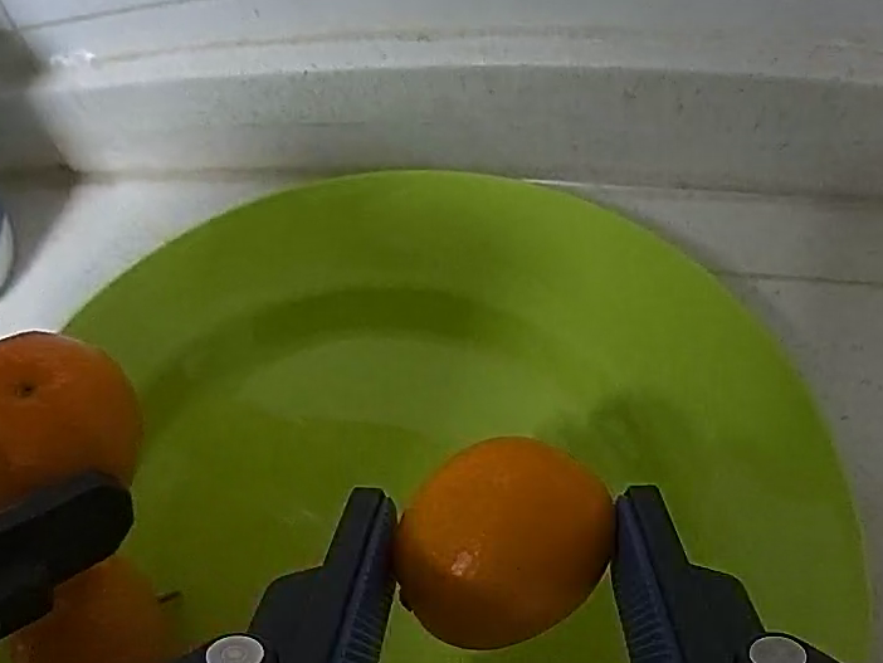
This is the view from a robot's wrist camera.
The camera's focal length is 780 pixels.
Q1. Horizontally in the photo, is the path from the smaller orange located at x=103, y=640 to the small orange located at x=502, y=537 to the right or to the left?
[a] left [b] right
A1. b

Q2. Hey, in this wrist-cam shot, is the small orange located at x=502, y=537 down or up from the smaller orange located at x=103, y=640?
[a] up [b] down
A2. a

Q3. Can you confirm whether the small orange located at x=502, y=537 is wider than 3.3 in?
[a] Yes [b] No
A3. b

